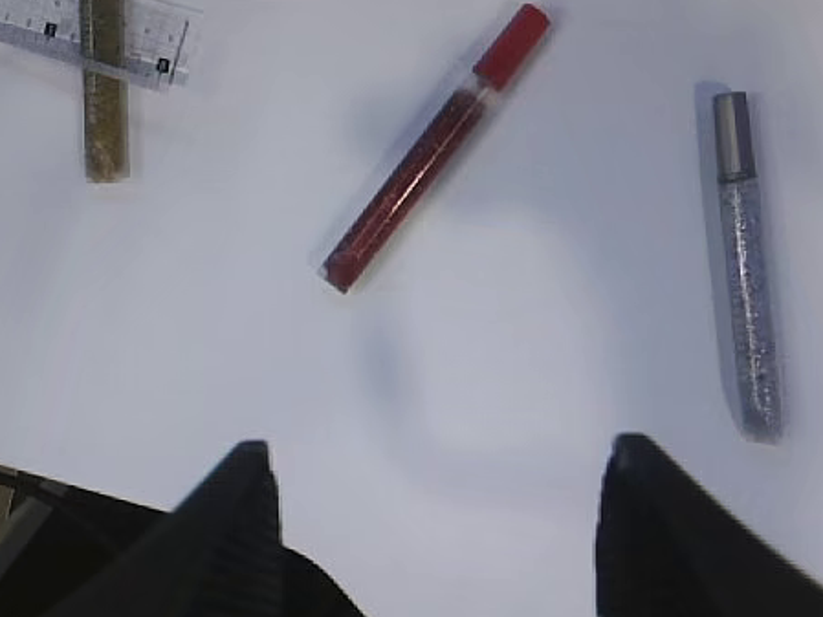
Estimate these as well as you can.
Question: If the wrist camera rolled 180 degrees about its lens axis, on which side of the gold glue stick at pixel (101, 24) would the red glue stick at pixel (435, 145) appear, right or left?
A) left
B) right
Answer: A) left

Question: If the photo were rotated a quarter turn counterclockwise, would the gold glue stick at pixel (101, 24) end up nearer the bottom or top?
A) top
B) bottom
Answer: B) bottom

